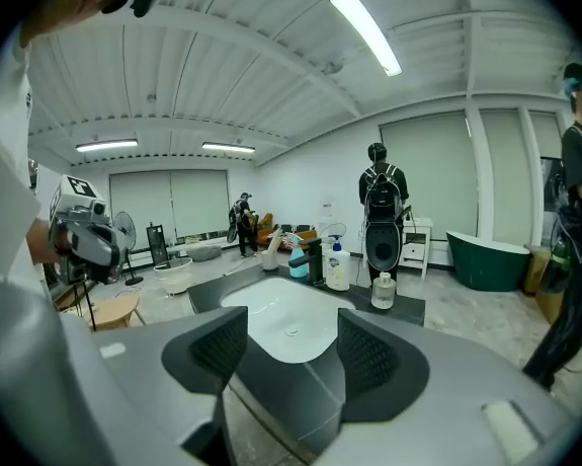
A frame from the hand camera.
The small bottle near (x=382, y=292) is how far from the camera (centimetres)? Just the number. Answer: 38
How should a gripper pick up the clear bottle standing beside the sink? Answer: Grip it gently around the middle of its body and keep it upright as you lift.
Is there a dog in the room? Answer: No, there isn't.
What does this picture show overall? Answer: A wide-angle gripper view shows a white sink set in a dark counter with bottles around it, in a large white room where several people are standing.
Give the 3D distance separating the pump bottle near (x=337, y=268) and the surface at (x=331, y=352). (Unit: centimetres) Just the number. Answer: 28
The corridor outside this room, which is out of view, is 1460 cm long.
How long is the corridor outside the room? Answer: 1460 cm
